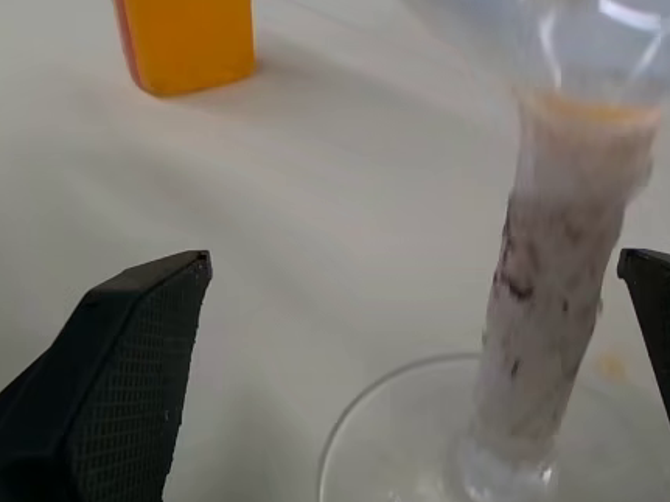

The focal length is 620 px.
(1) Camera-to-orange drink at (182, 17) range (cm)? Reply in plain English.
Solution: The camera sees the orange drink at (182, 17) at a depth of 26.9cm.
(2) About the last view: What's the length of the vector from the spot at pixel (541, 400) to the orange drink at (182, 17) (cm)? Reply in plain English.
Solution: The vector from the spot at pixel (541, 400) to the orange drink at (182, 17) has a length of 23.7cm.
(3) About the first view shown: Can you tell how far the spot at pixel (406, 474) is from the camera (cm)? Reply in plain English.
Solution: From the lens, the spot at pixel (406, 474) is about 11.8cm away.
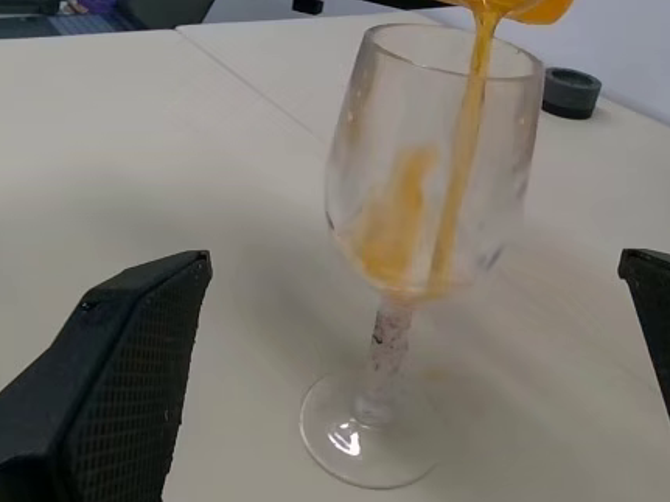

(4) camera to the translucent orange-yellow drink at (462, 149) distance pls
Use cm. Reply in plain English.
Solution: Seen from the camera, the translucent orange-yellow drink at (462, 149) lies at a depth of 18.0cm.
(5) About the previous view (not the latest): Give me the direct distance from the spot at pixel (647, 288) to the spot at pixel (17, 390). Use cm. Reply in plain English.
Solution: The estimated distance from the spot at pixel (17, 390) to the spot at pixel (647, 288) is 8.3cm.
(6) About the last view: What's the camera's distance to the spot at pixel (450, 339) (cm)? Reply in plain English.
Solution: The depth at the spot at pixel (450, 339) is 33.0cm.
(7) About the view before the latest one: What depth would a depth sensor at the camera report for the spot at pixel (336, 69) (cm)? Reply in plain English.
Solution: Seen from the camera, the spot at pixel (336, 69) lies at a depth of 30.5cm.
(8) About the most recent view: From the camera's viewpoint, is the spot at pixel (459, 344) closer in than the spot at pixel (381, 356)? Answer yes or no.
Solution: No.
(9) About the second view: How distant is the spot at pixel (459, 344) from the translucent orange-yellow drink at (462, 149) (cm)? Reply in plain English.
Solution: The distance of the translucent orange-yellow drink at (462, 149) from the spot at pixel (459, 344) is about 17.1cm.
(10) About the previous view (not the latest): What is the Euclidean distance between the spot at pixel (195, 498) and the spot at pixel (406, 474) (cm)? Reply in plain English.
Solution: The direct distance between the spot at pixel (195, 498) and the spot at pixel (406, 474) works out to 3.9cm.
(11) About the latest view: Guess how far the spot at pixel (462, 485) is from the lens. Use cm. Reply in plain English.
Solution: As far as I can tell, the spot at pixel (462, 485) is 26.2cm from the camera.
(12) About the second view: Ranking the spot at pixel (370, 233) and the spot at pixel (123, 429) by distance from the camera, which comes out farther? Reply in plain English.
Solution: Depth comparison of the spot at pixel (370, 233) and the spot at pixel (123, 429): the farther is the spot at pixel (370, 233).
